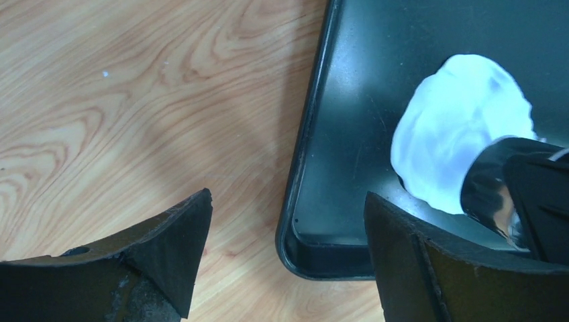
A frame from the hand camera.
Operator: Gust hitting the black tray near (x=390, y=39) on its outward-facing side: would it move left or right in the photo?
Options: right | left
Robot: left
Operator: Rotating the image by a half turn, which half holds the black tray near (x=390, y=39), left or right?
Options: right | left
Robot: left
